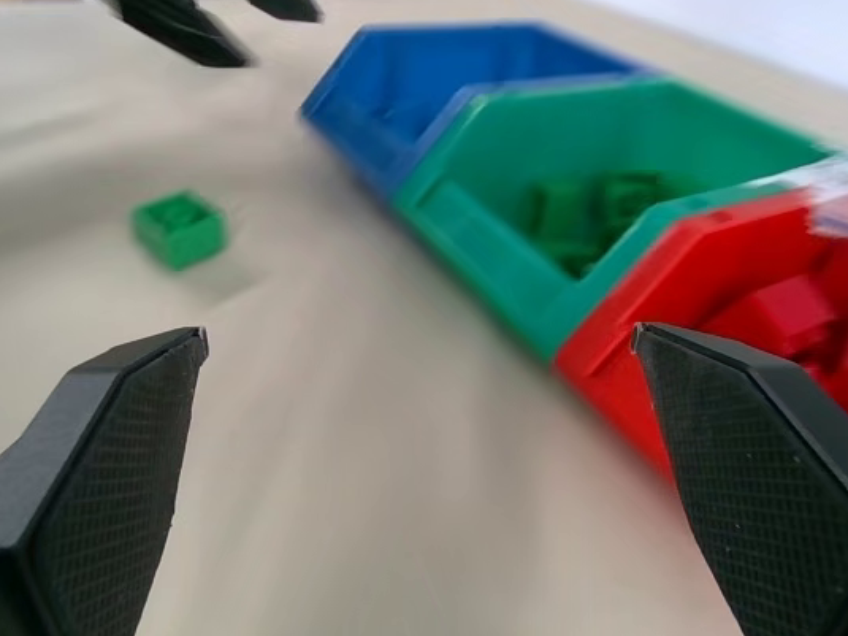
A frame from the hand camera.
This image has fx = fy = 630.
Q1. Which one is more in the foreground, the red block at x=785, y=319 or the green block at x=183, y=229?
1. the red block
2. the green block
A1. 1

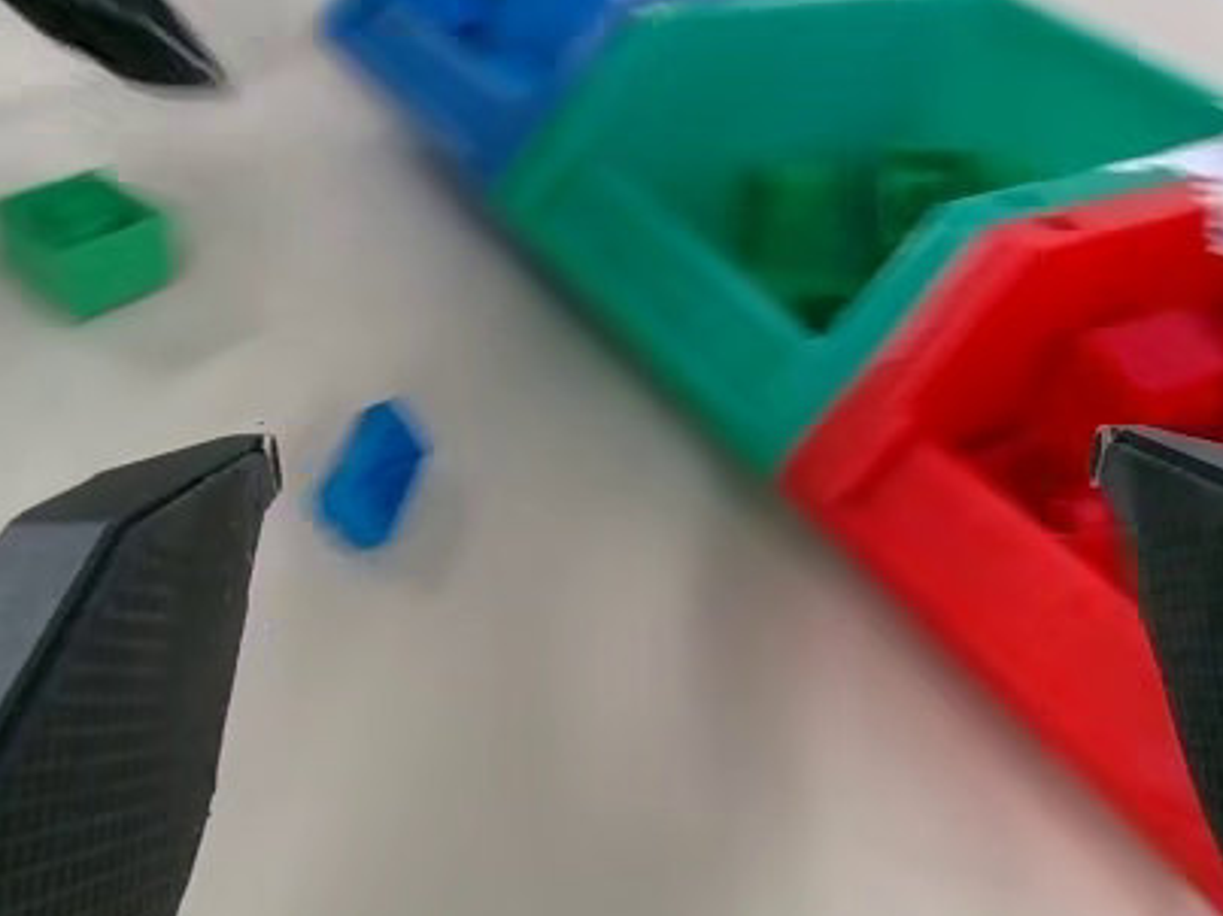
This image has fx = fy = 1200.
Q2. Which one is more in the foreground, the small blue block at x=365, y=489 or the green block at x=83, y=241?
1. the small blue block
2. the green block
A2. 1

